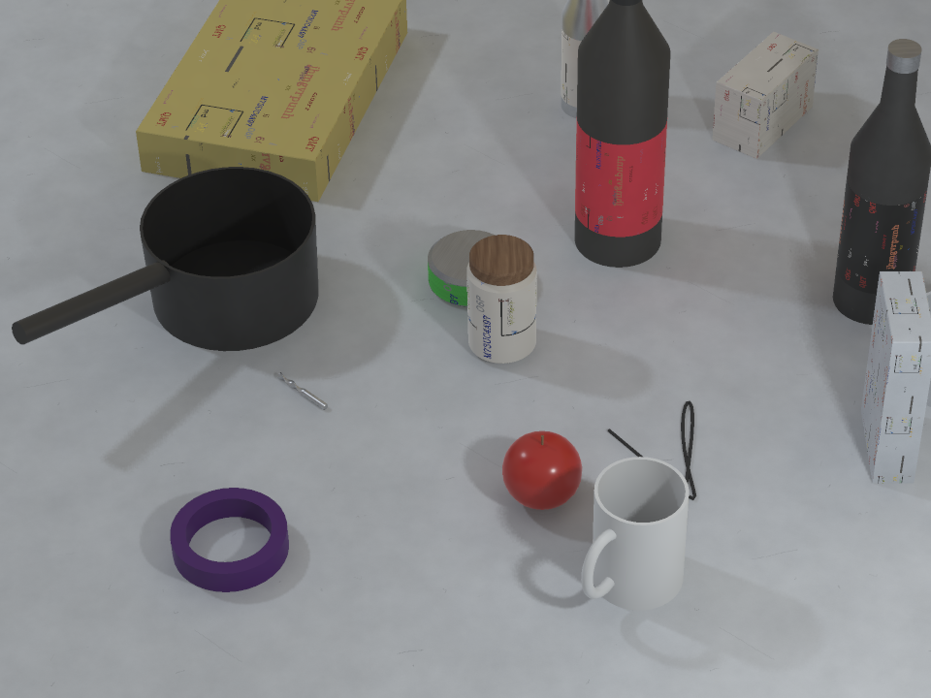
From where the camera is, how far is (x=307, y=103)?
2.475m

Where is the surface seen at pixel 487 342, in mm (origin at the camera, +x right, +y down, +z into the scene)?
(21, -6, 2234)

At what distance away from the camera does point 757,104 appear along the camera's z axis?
243.3cm

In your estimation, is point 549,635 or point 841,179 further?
point 841,179

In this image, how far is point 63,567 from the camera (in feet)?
6.800

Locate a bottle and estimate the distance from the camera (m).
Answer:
(883,189), 2.173 m

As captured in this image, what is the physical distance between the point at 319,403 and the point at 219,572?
240 mm

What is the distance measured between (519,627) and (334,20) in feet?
2.792

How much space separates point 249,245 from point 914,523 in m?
0.732

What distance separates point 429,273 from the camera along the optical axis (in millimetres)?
2323

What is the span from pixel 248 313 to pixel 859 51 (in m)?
0.804

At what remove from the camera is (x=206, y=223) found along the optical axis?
2.368 meters

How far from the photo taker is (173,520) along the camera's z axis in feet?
6.930

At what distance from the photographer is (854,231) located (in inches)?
87.56

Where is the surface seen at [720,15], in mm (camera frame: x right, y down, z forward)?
(290, -381, 2675)

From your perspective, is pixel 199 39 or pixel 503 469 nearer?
pixel 503 469

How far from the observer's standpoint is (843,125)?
2.520 metres

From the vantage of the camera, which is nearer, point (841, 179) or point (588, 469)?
point (588, 469)

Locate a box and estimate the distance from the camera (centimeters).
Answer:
(897,376), 203.9 centimeters
